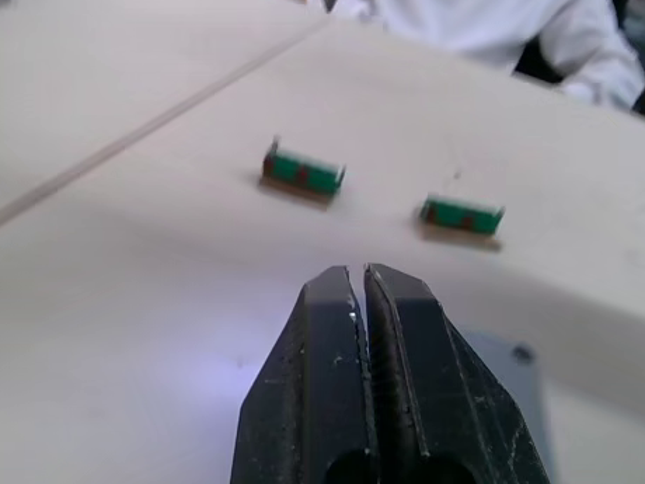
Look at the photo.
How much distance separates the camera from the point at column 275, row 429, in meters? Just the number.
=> 0.064
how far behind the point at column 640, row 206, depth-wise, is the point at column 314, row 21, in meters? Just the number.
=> 0.153
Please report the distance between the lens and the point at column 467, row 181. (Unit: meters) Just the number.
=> 0.396
